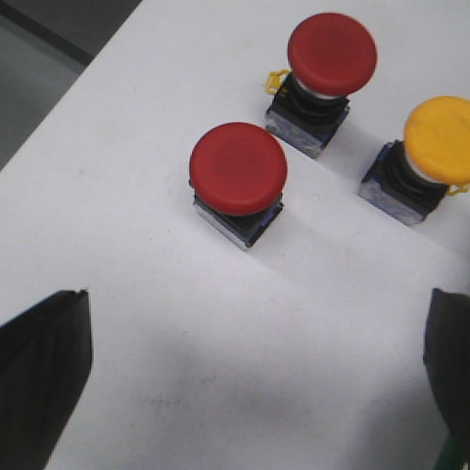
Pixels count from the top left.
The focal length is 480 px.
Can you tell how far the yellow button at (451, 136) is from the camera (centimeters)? 19.4 centimeters
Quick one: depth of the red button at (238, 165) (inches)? 7.3 inches
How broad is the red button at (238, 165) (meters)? 0.037 meters
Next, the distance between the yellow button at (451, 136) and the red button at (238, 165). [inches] 3.4 inches
